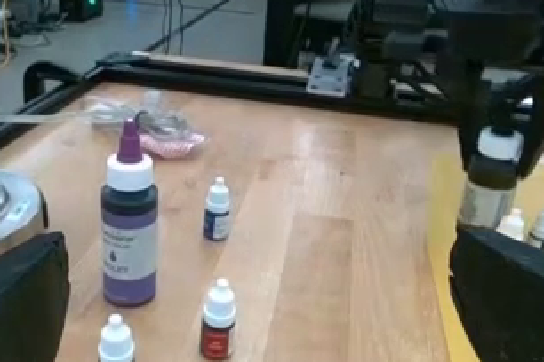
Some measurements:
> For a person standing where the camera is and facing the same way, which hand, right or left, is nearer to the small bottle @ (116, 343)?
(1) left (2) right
1
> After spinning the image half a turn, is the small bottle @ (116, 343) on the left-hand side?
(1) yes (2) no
2
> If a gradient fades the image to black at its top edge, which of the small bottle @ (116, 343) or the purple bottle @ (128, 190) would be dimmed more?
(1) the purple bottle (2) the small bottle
1
